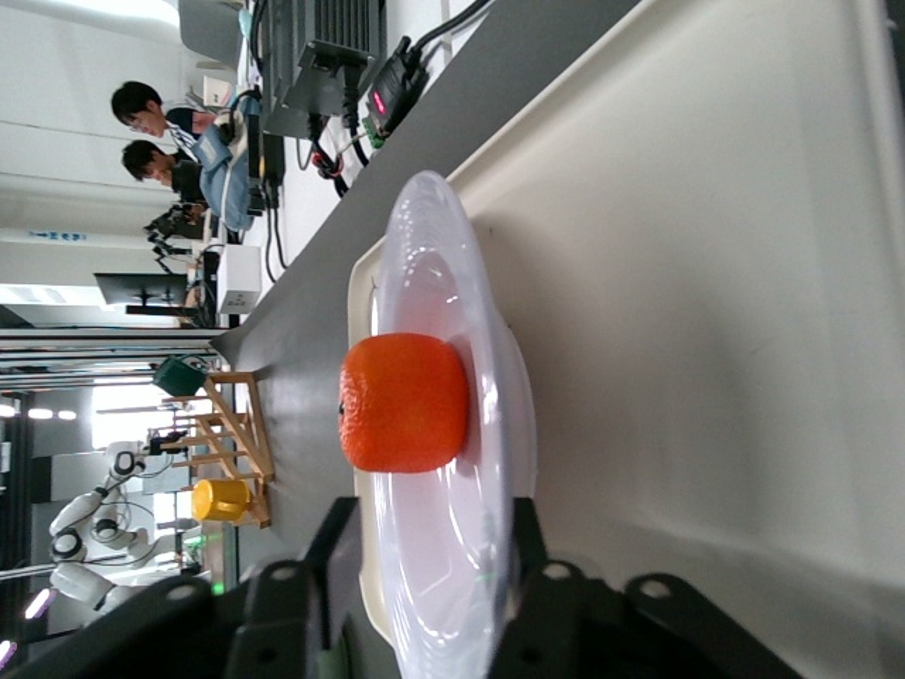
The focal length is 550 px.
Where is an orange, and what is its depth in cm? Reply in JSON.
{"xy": [403, 382], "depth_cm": 22.8}
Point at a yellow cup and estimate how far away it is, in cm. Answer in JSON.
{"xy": [218, 498], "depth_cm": 89.3}
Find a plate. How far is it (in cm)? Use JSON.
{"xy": [444, 519], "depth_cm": 26.6}
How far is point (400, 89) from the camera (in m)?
0.369
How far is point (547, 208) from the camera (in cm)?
22.7
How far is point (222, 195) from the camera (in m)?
1.085
